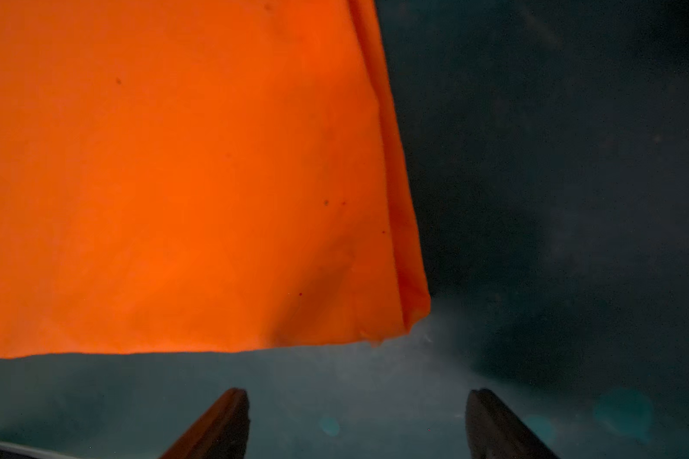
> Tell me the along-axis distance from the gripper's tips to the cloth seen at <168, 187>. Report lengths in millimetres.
42 millimeters
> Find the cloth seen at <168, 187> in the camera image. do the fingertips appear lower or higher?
Lower
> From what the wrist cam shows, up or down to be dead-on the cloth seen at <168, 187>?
Up
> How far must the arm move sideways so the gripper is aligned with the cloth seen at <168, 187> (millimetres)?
66 millimeters left
